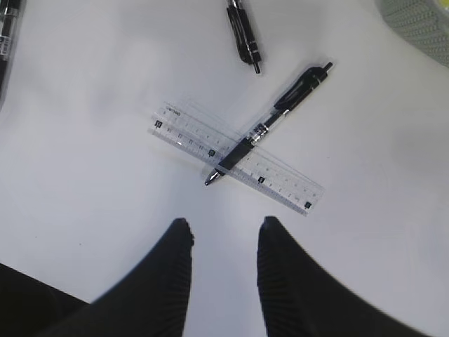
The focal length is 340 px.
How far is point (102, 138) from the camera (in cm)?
30.1
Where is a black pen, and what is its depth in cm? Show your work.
Pixel: (313, 76)
Edge pixels: (205, 184), (322, 67)
Apparent span = √((322 − 205)² + (184 − 67)²) = 165 px
True span ≈ 13.8 cm
Distance = focal length × true span / apparent span = 340 × 13.8 / 165 = 28.4 cm
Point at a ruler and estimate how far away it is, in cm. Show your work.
Pixel: (183, 128)
Edge pixels: (157, 111), (319, 198)
Apparent span = √((319 − 157)² + (198 − 111)²) = 184 px
True span ≈ 16.2 cm
Distance = focal length × true span / apparent span = 340 × 16.2 / 184 = 29.9 cm
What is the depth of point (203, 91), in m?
0.295
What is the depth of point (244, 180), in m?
0.304
